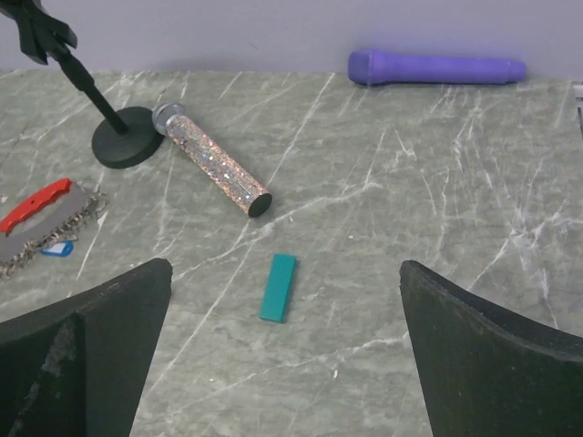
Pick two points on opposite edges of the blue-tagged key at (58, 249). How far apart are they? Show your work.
Physical size ≈ 4.3 cm
Edge pixels: (42, 254), (73, 246)
Size in pixels = √((73 - 42)² + (254 - 246)²) = 32 px
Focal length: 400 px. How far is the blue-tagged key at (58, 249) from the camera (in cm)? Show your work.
Distance = focal length × physical size / size in pixels = 400 × 4.3 / 32 = 53.8 cm
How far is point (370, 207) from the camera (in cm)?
48.3
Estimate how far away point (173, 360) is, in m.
0.429
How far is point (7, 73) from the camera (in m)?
0.733
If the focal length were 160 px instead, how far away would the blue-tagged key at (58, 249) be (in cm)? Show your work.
Distance = focal length × physical size / size in pixels = 160 × 4.3 / 32 = 21.5 cm
